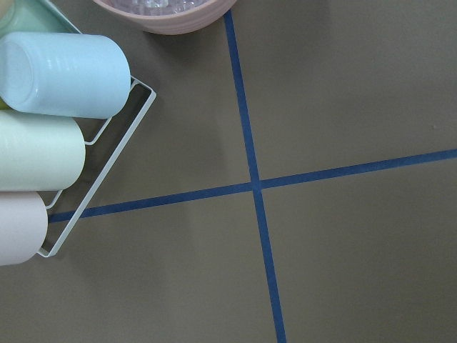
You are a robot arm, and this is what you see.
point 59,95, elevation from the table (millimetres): 139
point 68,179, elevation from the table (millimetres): 94
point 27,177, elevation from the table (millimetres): 125
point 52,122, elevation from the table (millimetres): 115
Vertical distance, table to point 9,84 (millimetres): 152
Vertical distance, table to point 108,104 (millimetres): 101
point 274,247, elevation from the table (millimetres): 0
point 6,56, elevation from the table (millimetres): 157
